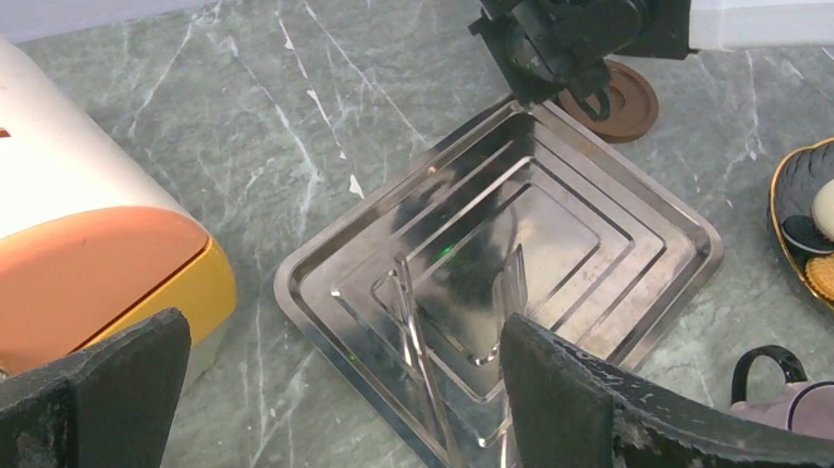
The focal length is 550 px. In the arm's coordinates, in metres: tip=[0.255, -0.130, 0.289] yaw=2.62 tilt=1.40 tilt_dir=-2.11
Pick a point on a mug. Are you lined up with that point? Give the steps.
Mug: at (824, 409)
Spot straight below the gripper: (326, 466)
Offset right in the image ≈ 0.335 m
Offset up in the image ≈ 0.032 m
Image right, in the arm's axes = (cos(yaw), sin(yaw)) = (cos(2.62), sin(2.62)) = (-0.867, 0.498)
Image up, in the arm's axes = (-sin(yaw), cos(yaw)) = (-0.498, -0.867)
Move = offset right · image right + offset up · image up = 0.335 · (-0.867, 0.498) + 0.032 · (-0.498, -0.867) = (-0.306, 0.139) m
Target = tip + move = (0.255, -0.130) + (-0.306, 0.139) = (-0.051, 0.009) m
Distance to move = √((-0.306)² + 0.139²) = 0.336 m
Lined up (within 0.02 m)? 0.336 ≥ 0.02, so no
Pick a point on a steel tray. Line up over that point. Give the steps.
Steel tray: at (524, 189)
Spot straight below the gripper: (326, 466)
Offset right in the image ≈ 0.177 m
Offset up in the image ≈ 0.252 m
Image right, in the arm's axes = (cos(yaw), sin(yaw)) = (cos(2.62), sin(2.62)) = (-0.867, 0.498)
Image up, in the arm's axes = (-sin(yaw), cos(yaw)) = (-0.498, -0.867)
Move = offset right · image right + offset up · image up = 0.177 · (-0.867, 0.498) + 0.252 · (-0.498, -0.867) = (-0.279, -0.130) m
Target = tip + move = (0.255, -0.130) + (-0.279, -0.130) = (-0.024, -0.260) m
Distance to move = √((-0.279)² + (-0.130)²) = 0.308 m
Lined up before moving (within 0.02 m)? 0.308 ≥ 0.02, so no
